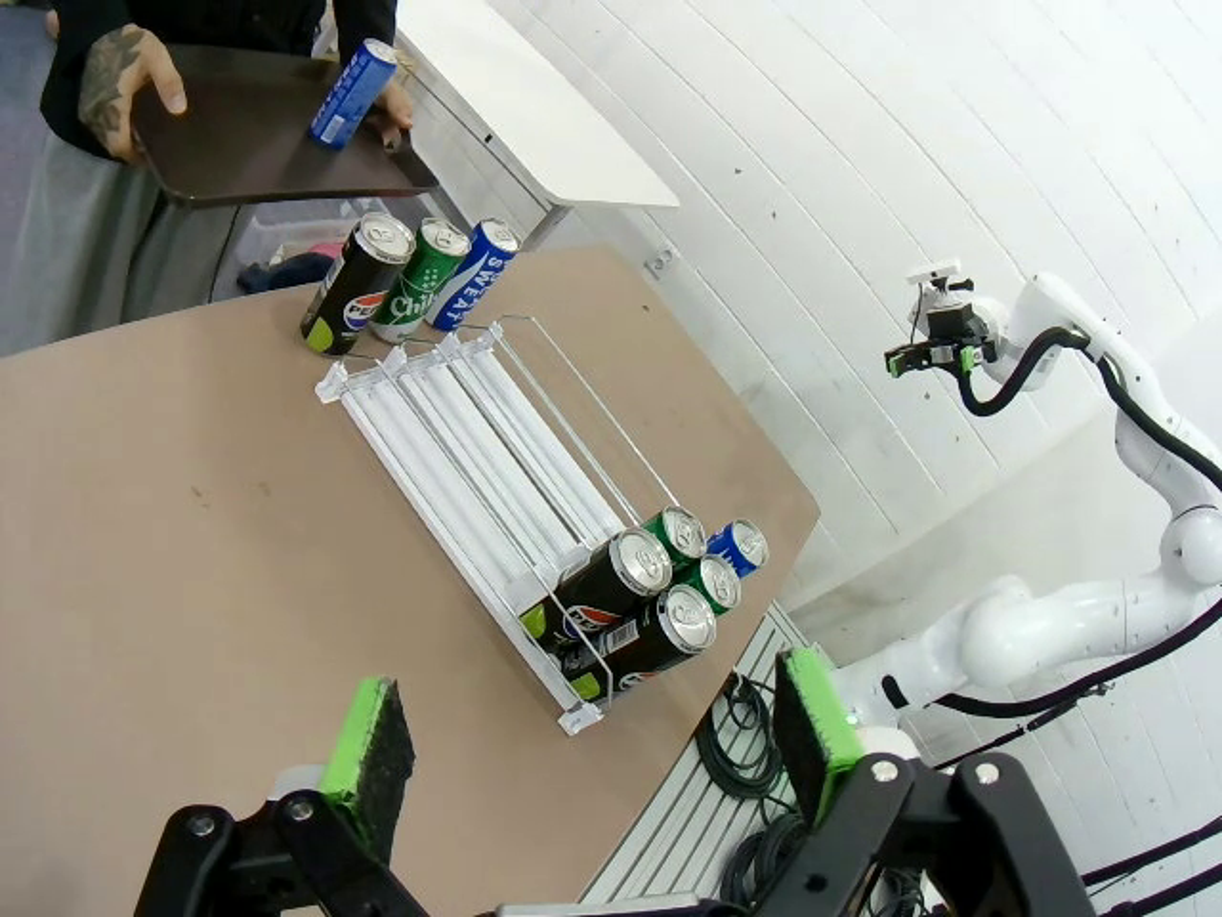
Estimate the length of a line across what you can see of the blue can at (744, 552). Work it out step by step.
Physical size ≈ 4.9 cm
Edges: (722, 529), (758, 566)
Size in the image = √((758 − 722)² + (566 − 529)²) = 52 px
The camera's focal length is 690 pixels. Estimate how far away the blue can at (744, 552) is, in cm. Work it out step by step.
Distance from the camera = focal length × physical size / size in the image = 690 × 4.9 / 52 = 65.0 cm
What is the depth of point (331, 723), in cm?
43.7
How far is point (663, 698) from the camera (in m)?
0.66
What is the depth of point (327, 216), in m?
1.93
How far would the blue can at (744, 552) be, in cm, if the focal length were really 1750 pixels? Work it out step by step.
Distance from the camera = focal length × physical size / size in the image = 1750 × 4.9 / 52 = 164.9 cm
